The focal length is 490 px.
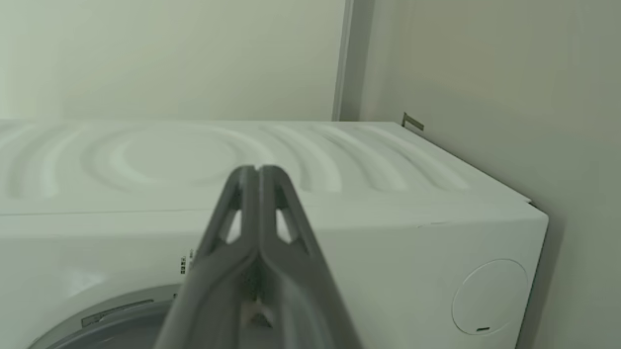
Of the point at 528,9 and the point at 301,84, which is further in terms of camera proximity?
the point at 301,84

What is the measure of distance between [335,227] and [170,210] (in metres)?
0.19

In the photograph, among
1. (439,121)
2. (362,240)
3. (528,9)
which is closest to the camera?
(362,240)

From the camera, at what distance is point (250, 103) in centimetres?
113.4

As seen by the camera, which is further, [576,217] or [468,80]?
[468,80]

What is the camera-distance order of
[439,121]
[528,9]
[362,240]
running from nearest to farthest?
1. [362,240]
2. [528,9]
3. [439,121]

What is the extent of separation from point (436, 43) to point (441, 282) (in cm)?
50.1

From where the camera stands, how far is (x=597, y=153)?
0.60 meters

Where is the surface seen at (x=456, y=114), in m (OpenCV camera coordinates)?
(0.244, -0.103, 0.872)

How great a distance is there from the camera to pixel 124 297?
1.637 ft

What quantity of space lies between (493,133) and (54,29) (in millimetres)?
877

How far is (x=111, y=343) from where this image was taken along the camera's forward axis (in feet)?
1.66

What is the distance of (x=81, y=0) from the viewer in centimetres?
97.1

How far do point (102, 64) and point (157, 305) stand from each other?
713 millimetres

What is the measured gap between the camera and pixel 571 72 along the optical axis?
63.8 cm

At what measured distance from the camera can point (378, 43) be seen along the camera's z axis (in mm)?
1174

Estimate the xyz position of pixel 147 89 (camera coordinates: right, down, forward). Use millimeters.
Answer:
(-368, -193, 1059)

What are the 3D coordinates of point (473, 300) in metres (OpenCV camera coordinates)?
(0.194, 0.153, 0.620)

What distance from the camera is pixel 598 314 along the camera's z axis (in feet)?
1.92

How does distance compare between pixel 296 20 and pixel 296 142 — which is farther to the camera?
pixel 296 20

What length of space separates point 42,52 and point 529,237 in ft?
3.19

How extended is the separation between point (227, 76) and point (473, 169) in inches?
23.09

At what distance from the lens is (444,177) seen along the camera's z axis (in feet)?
2.37
